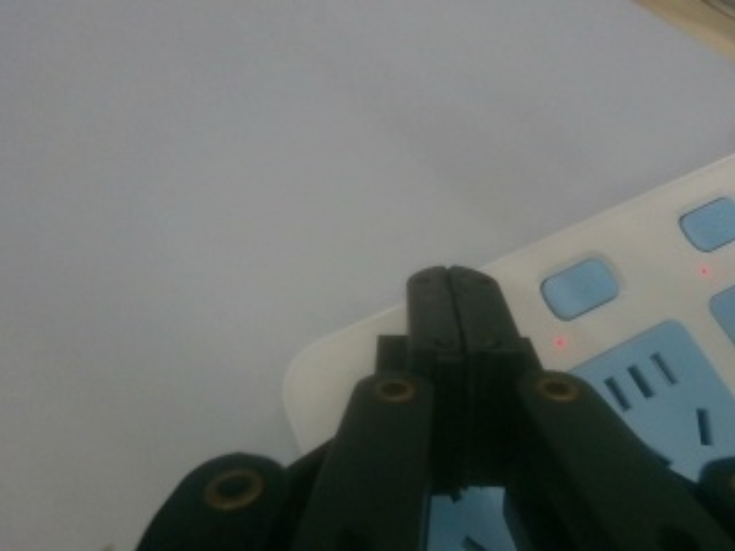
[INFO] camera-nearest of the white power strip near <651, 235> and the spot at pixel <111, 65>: The white power strip near <651, 235>.
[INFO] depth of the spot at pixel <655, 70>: 18 centimeters.
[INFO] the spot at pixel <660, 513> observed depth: 5 centimeters.
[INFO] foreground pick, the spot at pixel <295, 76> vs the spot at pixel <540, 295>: The spot at pixel <540, 295>.
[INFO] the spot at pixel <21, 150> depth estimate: 18 centimeters.
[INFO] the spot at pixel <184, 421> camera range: 14 centimeters.
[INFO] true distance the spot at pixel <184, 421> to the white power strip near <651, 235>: 13 centimeters.
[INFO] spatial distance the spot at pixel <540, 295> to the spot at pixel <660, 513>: 7 centimeters.
